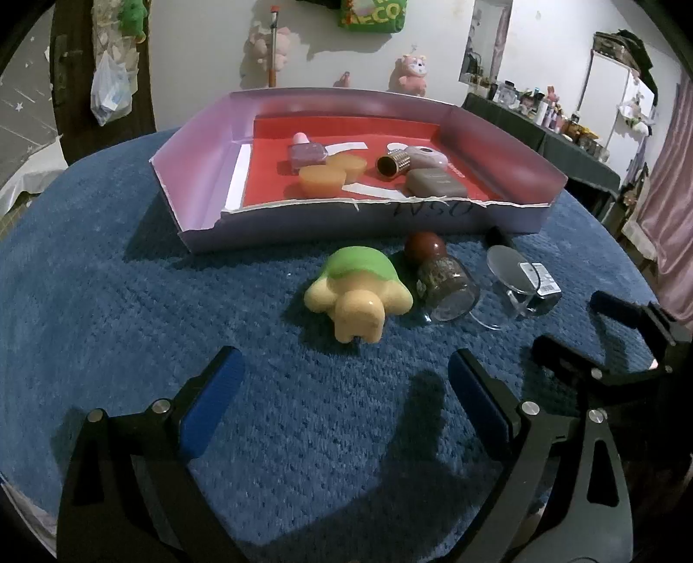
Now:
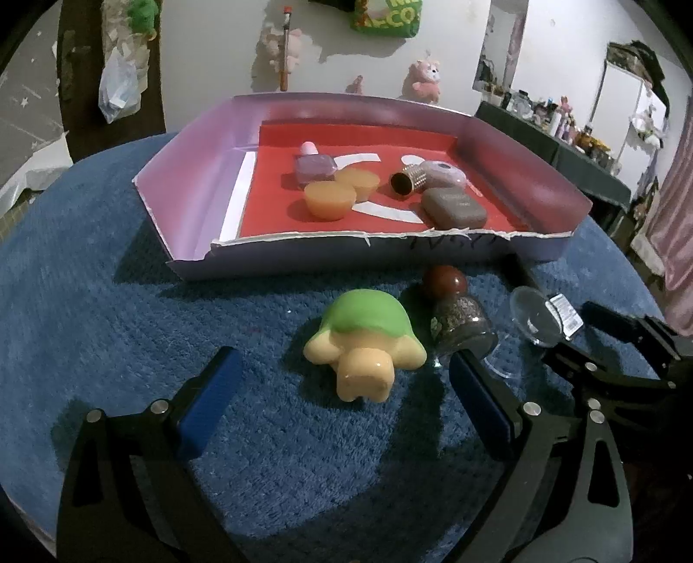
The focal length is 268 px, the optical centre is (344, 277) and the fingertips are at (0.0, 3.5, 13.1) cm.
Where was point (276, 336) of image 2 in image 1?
[278, 295]
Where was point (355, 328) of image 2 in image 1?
[349, 272]
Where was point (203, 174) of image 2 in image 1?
[206, 161]
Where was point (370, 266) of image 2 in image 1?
[360, 235]
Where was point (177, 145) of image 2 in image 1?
[183, 135]
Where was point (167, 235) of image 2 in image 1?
[178, 210]
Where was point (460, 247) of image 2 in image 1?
[440, 215]
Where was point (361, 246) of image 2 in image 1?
[351, 214]
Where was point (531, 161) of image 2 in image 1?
[511, 144]
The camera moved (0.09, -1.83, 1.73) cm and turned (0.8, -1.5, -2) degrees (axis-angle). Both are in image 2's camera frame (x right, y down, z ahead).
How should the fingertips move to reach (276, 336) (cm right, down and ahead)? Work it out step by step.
Match in image 1: (278, 295)
Lens distortion: small
With the camera's turn undone = (278, 295) rotated by (-0.8, 1.5, 2) degrees = (285, 296)
Shift in y = 296 - 336 = -40 px
Pixels from centre = 296 - 277 = 19 px
Depth = (focal length · move down - pixels from centre · move ahead) / shift = (268 · (-1.83) - 19 · 1.73) / (-40) = (-490.44 - 32.87) / (-40) = -523.31 / (-40) = 13.1 cm
Right of the camera ≈ -3.5 cm
Down from the camera ≈ 3.0 cm
From the fingertips = (right, down, depth) - fingertips = (-3.5, 3.0, 13.1) - (0.0, 3.5, 13.1) = (-3.5, -0.5, 0.0) cm
Between the fingers? maybe
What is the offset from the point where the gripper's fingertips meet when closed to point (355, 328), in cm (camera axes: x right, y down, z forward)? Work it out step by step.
Match in image 1: (349, 272)
Lens distortion: small
With the camera's turn undone = (349, 272) rotated by (-0.8, 1.5, 2) degrees = (356, 276)
Shift in y = 276 - 328 = -52 px
Pixels from centre = 276 - 277 = -1 px
Depth = (focal length · move down - pixels from centre · move ahead) / shift = (268 · (-1.83) - (-1) · 1.73) / (-52) = (-490.44 - (-1.73)) / (-52) = -488.71 / (-52) = 9.4 cm
Right of the camera = (x - centre x) · depth / focal length = (355 - 344) · 9.4 / 268 = 0.4 cm
Down from the camera = (y - centre y) · depth / focal length = (328 - 277) · 9.4 / 268 = 1.8 cm
From the fingertips = (right, down, depth) - fingertips = (0.4, 1.8, 9.4) - (0.0, 3.5, 13.1) = (0.4, -1.7, -3.7) cm
Between the fingers? no
